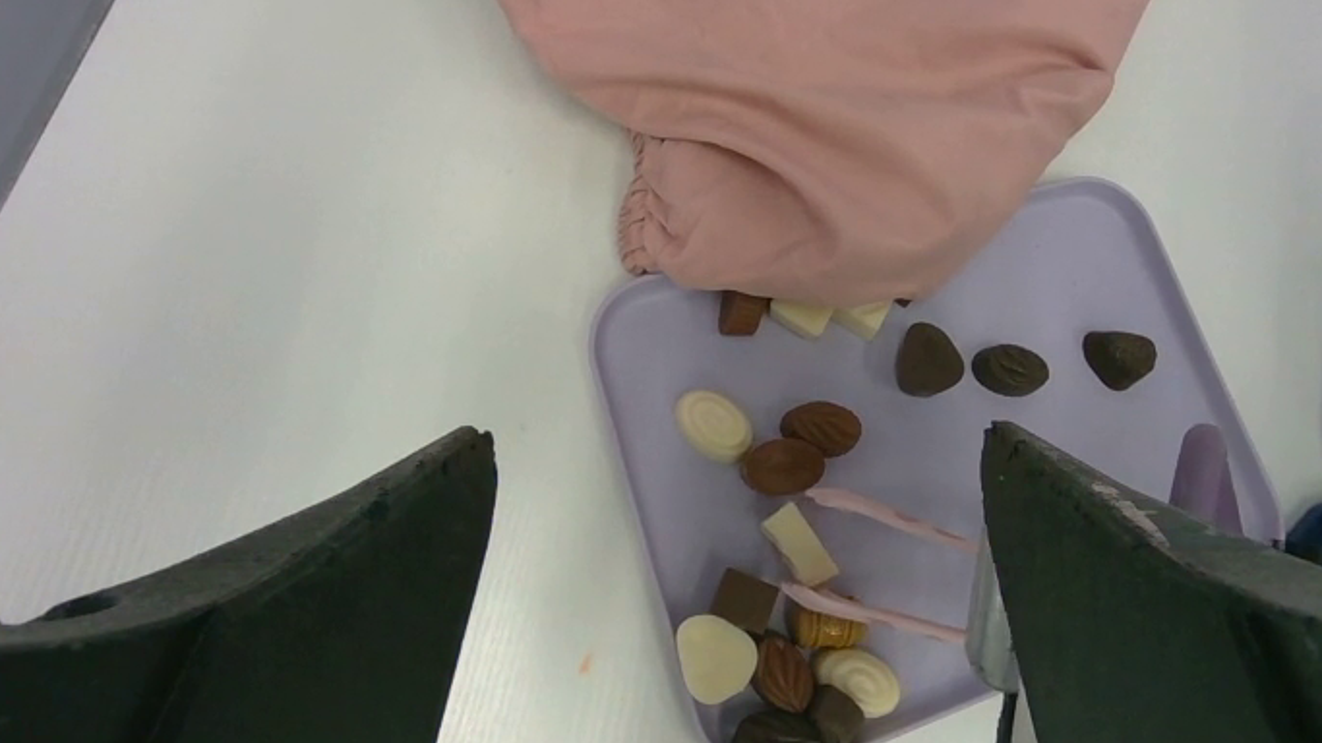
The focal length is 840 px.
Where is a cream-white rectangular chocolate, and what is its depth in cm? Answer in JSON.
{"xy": [786, 531], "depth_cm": 35.8}
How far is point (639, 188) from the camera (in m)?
0.375
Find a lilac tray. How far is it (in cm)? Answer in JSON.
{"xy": [1073, 275], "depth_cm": 43.9}
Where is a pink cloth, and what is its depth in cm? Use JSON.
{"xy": [844, 31], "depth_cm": 40.7}
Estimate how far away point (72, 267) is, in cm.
34.6
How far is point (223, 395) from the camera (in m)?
0.342
